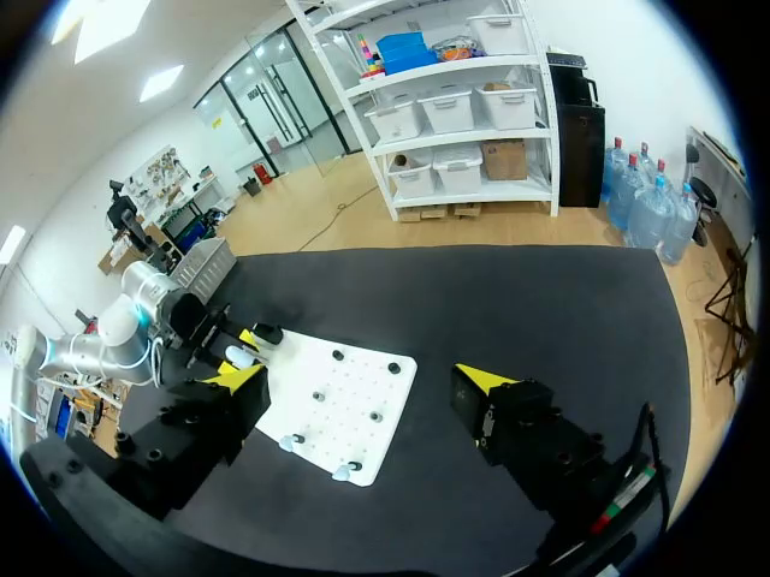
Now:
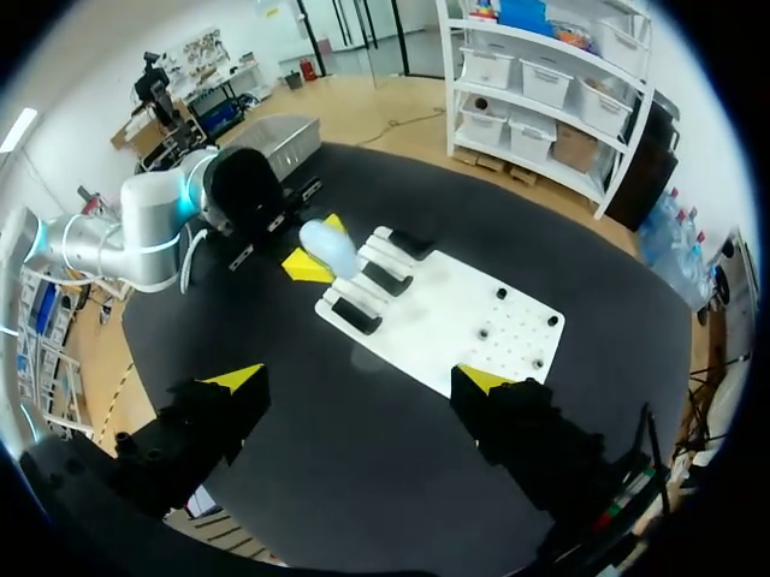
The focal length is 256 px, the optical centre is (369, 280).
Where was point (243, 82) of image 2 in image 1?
[207, 197]
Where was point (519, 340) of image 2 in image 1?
[357, 396]
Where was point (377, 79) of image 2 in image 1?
[322, 167]
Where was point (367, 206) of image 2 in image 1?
[255, 307]
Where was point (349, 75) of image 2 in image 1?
[299, 168]
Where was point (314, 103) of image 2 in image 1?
[273, 206]
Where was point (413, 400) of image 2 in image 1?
[275, 457]
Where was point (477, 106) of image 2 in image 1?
[398, 164]
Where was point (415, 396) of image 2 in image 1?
[276, 453]
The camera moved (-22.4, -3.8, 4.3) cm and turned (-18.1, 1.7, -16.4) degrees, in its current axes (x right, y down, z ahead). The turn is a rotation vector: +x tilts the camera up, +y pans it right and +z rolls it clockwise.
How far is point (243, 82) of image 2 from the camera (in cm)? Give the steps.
Same point in image 1: (207, 197)
Lens distortion: too large to triangulate
Depth ≈ 270.2 cm
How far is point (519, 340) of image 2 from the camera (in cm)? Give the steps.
Same point in image 1: (357, 396)
Lens distortion: too large to triangulate
Depth ≈ 25.8 cm
